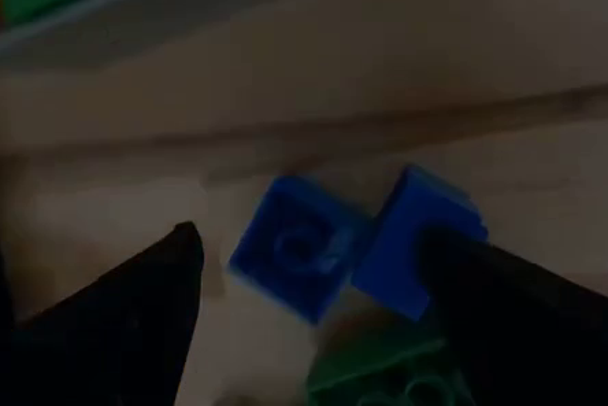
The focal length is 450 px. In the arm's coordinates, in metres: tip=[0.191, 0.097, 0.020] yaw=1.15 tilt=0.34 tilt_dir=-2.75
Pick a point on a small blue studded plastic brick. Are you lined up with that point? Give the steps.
Small blue studded plastic brick: pixel (306, 235)
Where the gripper would land: (320, 236)
Gap right in the image ≈ -0.003 m
Gap up in the image ≈ 0.000 m
Image right, in the arm's axes = (cos(yaw), sin(yaw)) = (cos(1.15), sin(1.15)) = (0.408, 0.913)
Image up, in the arm's axes = (-sin(yaw), cos(yaw)) = (-0.913, 0.408)
Move = gap right × image right + gap up × image up = -0.003 × (0.408, 0.913) + 0.000 × (-0.913, 0.408) = (-0.001, -0.003) m
Target = tip + move = (0.191, 0.097) + (-0.001, -0.003) = (0.190, 0.094) m
Length of the move = √((-0.001)² + (-0.003)²) = 0.003 m
Lined up (within 0.02 m)? 0.003 < 0.02, so yes
